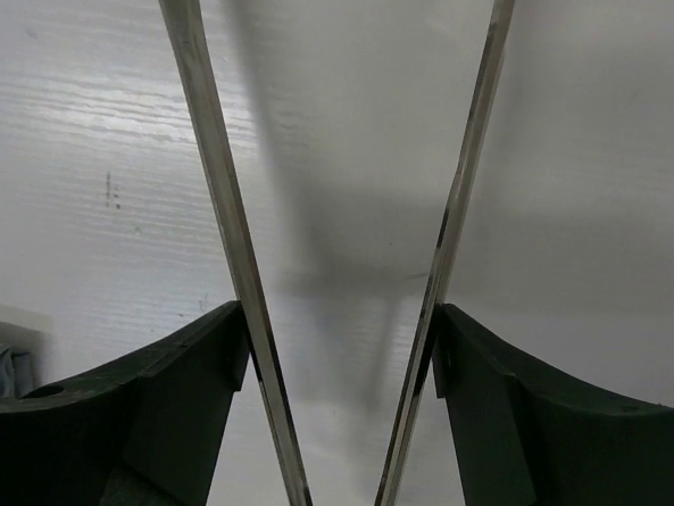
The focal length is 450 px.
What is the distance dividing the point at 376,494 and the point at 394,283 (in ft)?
0.334

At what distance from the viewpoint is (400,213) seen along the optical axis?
0.164 metres

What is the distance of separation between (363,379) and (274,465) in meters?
0.060

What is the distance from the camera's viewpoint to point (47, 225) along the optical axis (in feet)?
0.583

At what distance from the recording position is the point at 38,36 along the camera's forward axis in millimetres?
159

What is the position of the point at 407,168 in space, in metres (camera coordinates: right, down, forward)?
(0.025, -0.030, 0.160)

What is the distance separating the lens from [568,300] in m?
0.168

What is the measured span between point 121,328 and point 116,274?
0.023 m

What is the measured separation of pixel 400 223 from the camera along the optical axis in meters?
0.165

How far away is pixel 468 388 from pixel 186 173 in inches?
4.85

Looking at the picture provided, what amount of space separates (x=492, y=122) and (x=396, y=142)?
0.112 feet

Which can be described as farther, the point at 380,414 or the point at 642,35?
the point at 380,414

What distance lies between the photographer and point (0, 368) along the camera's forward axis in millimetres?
180

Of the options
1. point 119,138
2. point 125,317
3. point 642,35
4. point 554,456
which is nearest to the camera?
point 554,456

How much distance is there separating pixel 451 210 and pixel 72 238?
147 millimetres

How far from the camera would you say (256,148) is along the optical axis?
162mm

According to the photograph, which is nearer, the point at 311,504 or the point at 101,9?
the point at 101,9

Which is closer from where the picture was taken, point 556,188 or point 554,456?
point 554,456

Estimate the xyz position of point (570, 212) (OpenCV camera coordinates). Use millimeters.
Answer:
(85, -15, 159)

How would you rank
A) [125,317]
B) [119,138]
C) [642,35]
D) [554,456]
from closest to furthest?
[554,456], [642,35], [119,138], [125,317]

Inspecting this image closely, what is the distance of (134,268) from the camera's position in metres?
0.179

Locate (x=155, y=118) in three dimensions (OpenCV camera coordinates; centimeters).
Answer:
(-6.5, -4.8, 16.3)

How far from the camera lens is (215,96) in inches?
6.24
